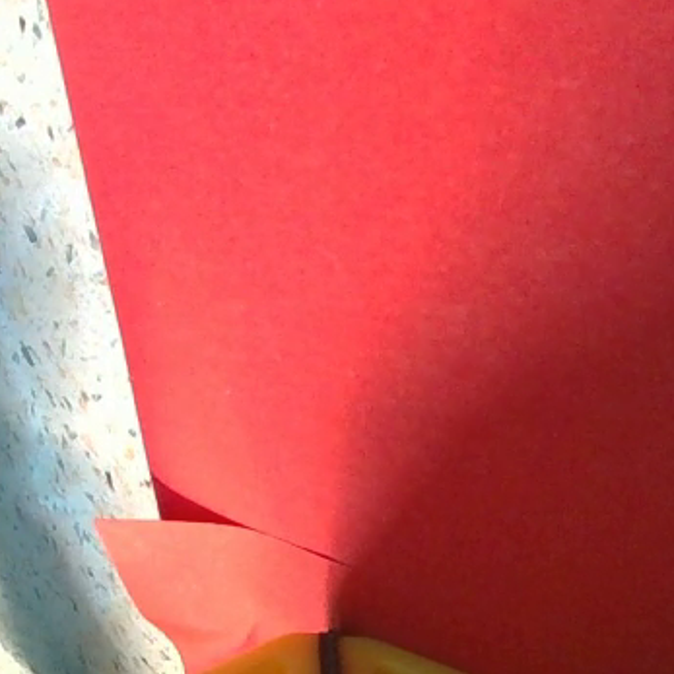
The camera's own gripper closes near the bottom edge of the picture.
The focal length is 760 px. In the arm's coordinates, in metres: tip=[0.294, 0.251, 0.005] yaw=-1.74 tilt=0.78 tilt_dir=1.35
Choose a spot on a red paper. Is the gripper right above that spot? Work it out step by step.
Red paper: pixel (535, 267)
Going straight down, the gripper lands at: (344, 665)
Offset right in the picture ~ 0.021 m
Offset up in the picture ~ 0.055 m
Picture right, in the arm's axes = (cos(yaw), sin(yaw)) = (cos(-1.74), sin(-1.74)) = (-0.168, -0.986)
Picture up, in the arm's axes = (-sin(yaw), cos(yaw)) = (0.986, -0.168)
Move = offset right * picture right + offset up * picture up = 0.021 * (-0.168, -0.986) + 0.055 * (0.986, -0.168) = (0.051, -0.030) m
Goal = tip + move = (0.294, 0.251) + (0.051, -0.030) = (0.345, 0.221) m
Distance to move = sqrt(0.051**2 + (-0.030)**2) = 0.059 m
Lined up (within 0.02 m)? 0.059 >= 0.02, so no
